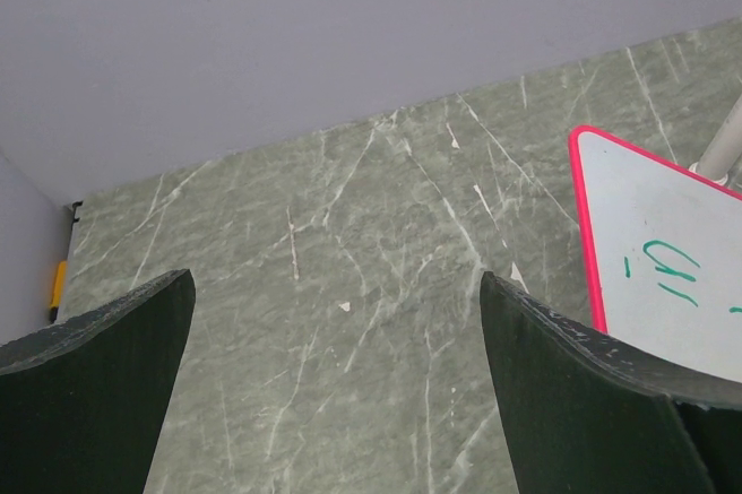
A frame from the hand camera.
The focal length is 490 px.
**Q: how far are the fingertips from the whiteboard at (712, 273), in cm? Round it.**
Approx. 31 centimeters.

